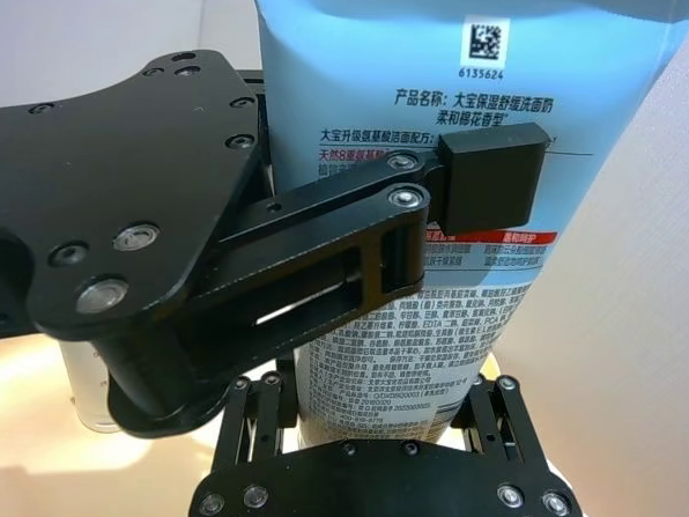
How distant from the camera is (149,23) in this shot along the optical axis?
0.547m

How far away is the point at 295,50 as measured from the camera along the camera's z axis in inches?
2.71

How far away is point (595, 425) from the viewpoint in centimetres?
33.0

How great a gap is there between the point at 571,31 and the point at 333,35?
36mm

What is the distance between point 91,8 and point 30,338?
1.261 ft

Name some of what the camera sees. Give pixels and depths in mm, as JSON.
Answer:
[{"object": "tube", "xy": [456, 105], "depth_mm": 72}]

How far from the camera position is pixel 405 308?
0.325 feet

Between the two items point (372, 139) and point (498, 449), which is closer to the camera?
point (372, 139)

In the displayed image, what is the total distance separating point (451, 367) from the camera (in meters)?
0.115

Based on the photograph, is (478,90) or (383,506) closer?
(478,90)

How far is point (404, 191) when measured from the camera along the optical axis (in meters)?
0.072

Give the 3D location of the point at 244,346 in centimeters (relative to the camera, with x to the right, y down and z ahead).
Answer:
(-1.6, 1.4, 7.4)

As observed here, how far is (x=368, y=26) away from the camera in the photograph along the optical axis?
66 mm

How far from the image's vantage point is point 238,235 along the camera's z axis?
0.068 metres

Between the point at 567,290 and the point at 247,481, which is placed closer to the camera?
the point at 247,481

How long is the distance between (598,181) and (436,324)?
24.3 centimetres

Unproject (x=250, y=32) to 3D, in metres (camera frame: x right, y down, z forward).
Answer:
(-0.109, -0.260, 0.517)

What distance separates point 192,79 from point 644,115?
0.883ft
